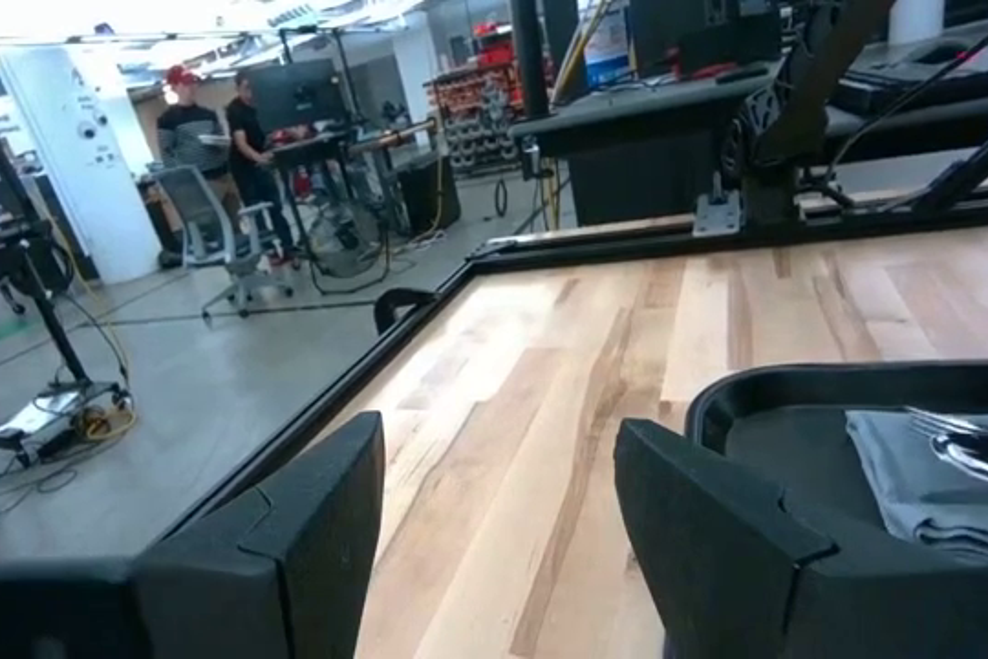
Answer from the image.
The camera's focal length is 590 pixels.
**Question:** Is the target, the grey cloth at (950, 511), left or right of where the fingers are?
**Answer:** right

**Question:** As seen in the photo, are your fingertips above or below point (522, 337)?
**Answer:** below

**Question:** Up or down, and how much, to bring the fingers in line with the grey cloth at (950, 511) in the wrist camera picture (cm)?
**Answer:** down by 11.7cm

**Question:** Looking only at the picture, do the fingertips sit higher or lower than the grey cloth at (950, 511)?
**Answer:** higher

